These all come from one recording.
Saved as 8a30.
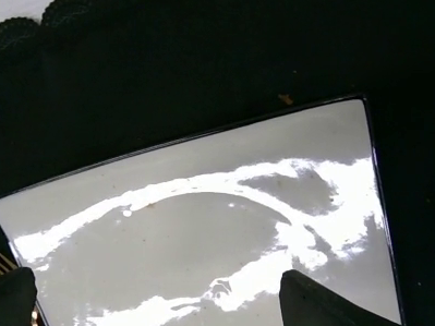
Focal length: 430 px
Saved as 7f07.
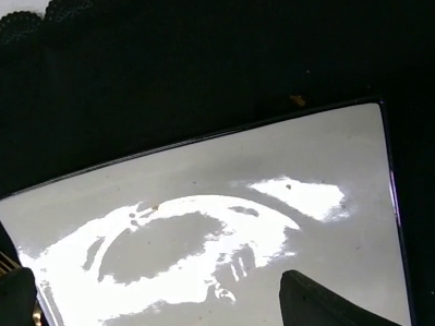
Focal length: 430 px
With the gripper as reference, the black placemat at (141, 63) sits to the left.
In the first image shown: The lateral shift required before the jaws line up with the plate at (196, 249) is 0.019 meters right.
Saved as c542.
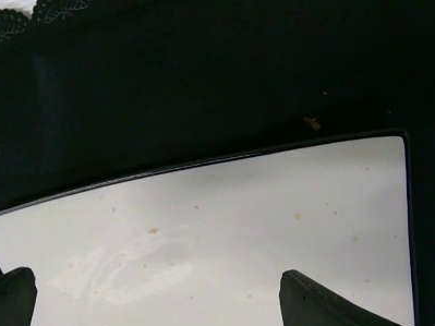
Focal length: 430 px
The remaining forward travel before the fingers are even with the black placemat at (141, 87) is 0.102 meters.
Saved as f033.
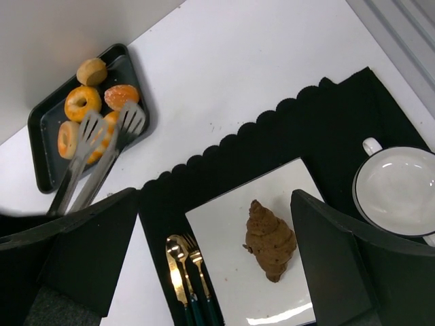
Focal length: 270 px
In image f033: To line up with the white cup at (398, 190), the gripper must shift right.
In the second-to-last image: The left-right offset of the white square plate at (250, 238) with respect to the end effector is 0.045 meters right.
